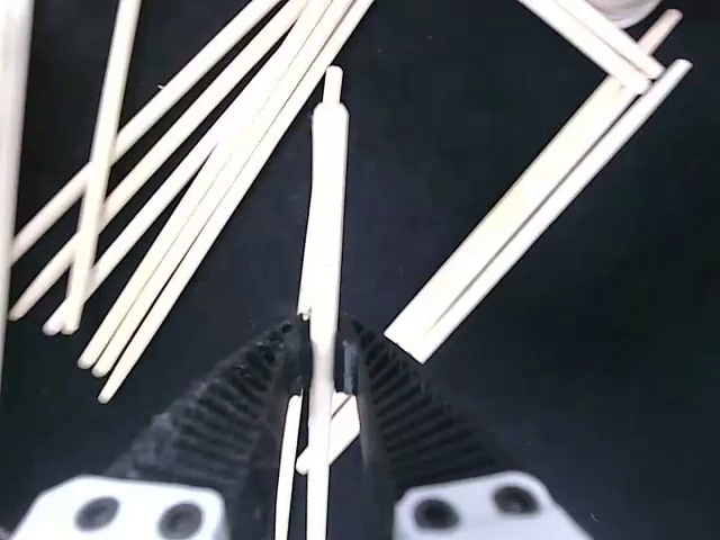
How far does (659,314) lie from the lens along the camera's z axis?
0.194m

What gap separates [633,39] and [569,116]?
0.101ft

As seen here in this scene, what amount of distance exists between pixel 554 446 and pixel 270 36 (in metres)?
0.188

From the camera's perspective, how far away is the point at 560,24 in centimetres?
16.8

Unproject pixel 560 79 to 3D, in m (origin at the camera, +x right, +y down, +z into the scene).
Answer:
(0.070, -0.062, 0.173)

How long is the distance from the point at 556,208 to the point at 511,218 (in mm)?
16

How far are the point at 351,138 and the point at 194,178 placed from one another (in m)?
0.058

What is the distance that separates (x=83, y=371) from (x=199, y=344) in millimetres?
47

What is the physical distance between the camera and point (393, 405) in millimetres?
101

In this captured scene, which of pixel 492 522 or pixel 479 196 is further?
pixel 479 196

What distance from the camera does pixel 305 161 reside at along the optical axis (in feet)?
0.592

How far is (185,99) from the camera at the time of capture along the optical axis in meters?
0.175

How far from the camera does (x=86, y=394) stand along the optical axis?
20.2 cm

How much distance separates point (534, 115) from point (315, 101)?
0.248 feet

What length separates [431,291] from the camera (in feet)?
0.625

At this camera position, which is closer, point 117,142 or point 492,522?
point 492,522

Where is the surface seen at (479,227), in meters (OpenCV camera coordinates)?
(0.046, -0.013, 0.185)

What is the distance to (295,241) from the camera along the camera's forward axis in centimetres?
18.7

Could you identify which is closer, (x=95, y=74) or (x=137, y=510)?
(x=137, y=510)

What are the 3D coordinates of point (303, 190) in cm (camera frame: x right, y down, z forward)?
(-1.8, -2.6, 18.3)

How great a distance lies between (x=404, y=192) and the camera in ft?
0.597
